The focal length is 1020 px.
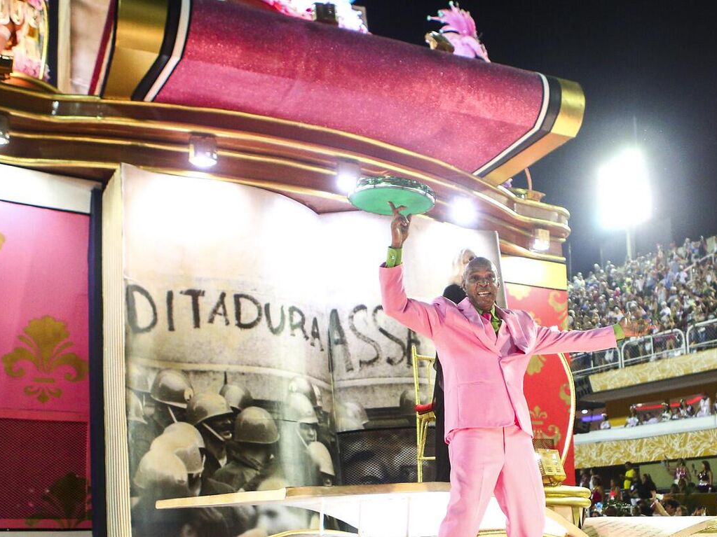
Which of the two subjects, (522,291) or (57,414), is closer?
(57,414)

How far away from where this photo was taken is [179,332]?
5.87 metres

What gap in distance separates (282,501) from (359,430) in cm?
245

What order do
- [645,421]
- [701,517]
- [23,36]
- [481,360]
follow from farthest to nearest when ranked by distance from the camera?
[645,421] → [23,36] → [701,517] → [481,360]

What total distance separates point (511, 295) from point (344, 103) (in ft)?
7.32

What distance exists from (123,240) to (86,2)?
6.56 feet

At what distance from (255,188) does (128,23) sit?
4.02 feet

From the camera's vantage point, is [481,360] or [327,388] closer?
[481,360]

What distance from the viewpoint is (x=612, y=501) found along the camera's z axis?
13.6 m

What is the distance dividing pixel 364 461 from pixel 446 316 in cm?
261

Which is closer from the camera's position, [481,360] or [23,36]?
[481,360]

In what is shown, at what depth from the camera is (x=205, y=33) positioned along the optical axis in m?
6.03

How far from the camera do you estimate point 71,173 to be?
6175 mm

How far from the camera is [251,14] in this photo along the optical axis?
6.21 metres

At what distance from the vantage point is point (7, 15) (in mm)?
6779

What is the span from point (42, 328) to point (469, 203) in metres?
3.01

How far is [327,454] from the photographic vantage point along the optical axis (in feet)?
20.5

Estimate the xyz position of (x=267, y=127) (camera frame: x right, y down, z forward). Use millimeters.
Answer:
(-560, -880, 6424)

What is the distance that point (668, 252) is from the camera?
80.1 feet

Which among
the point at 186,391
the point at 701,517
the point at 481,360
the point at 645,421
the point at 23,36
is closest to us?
the point at 481,360

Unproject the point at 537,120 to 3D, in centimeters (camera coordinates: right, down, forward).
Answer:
(128, -106, 723)

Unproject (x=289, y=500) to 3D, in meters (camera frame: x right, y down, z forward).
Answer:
(-0.26, 0.88, 3.92)

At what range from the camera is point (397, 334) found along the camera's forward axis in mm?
6737
